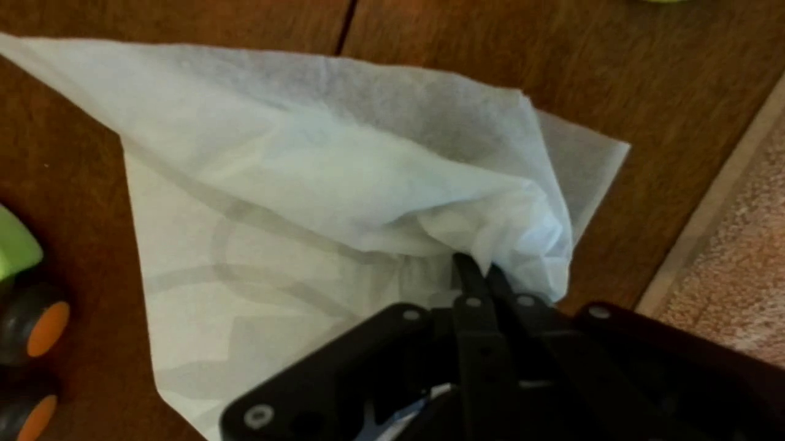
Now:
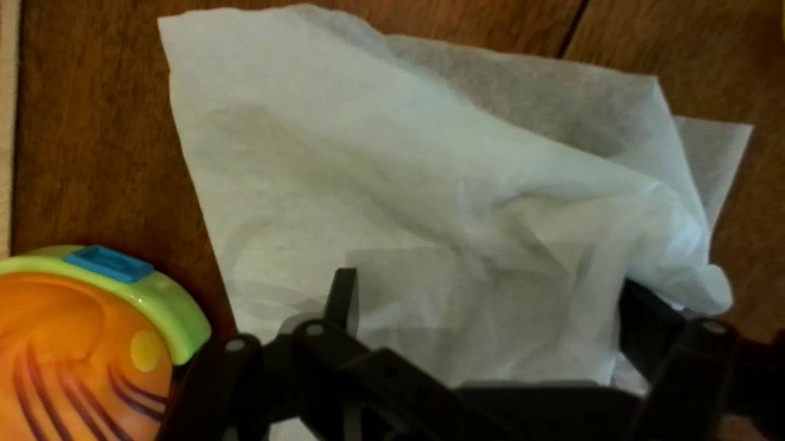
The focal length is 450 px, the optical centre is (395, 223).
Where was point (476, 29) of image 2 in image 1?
out of view
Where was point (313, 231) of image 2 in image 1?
[138, 145]
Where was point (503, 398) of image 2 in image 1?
on the gripper
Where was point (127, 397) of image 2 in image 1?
out of view
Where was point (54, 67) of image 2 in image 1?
out of view
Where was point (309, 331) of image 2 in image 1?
on the gripper
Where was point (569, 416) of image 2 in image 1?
on the gripper
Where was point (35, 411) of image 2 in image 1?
out of view
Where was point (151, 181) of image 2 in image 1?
out of view
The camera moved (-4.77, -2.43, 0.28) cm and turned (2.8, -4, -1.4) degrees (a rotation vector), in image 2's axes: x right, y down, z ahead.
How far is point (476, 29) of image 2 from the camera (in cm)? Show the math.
Same point in image 1: out of view, so can't triangulate
Estimated depth ≈ 14.2 cm
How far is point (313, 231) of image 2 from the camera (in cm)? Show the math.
Same point in image 1: (138, 145)
Lens distortion: small
Without the rotation = (138, 145) rotated by (-2.8, 4, 1.4) degrees = (181, 164)
Shift in x = 181 - 313 = -132 px
Pixels from centre = 181 - 395 = -214 px
Depth = (focal length · move right - pixels from centre · move ahead) / shift = (450 · (-4.77) - (-214) · 0.28) / (-132) = (-2146.5 - (-59.92)) / (-132) = -2086.58 / (-132) = 15.8 cm
